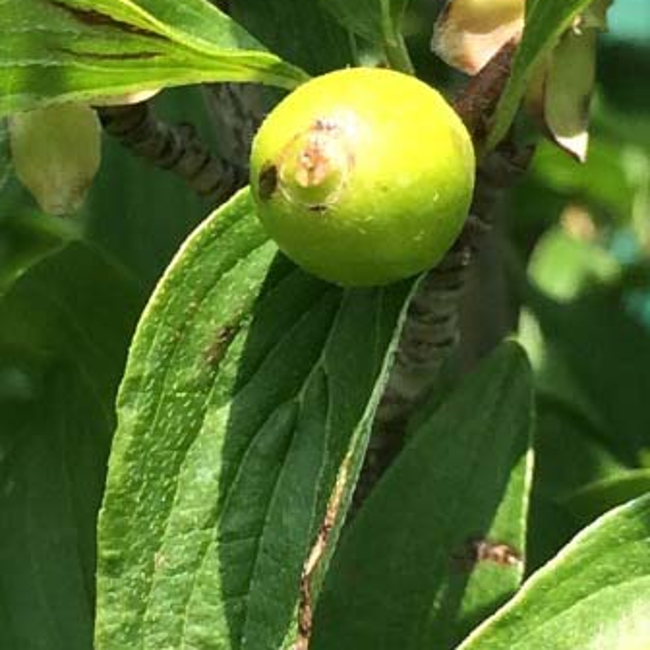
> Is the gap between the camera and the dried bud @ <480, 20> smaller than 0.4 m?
yes
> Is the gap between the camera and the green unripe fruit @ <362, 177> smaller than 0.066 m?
no
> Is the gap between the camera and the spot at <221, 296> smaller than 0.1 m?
no
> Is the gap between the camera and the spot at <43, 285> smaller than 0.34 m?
yes
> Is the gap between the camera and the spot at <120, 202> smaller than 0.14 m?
no
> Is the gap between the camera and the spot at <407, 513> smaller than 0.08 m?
no
